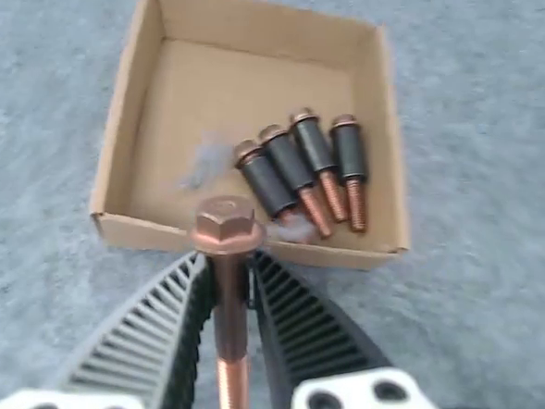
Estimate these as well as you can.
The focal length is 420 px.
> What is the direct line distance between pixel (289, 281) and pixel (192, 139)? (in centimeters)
15.5 centimeters
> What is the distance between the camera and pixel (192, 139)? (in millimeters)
242 millimeters
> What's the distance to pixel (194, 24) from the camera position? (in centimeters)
26.1 centimeters
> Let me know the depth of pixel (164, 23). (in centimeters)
26.2 centimeters
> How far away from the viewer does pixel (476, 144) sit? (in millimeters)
252 millimeters
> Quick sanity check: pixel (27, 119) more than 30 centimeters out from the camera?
no
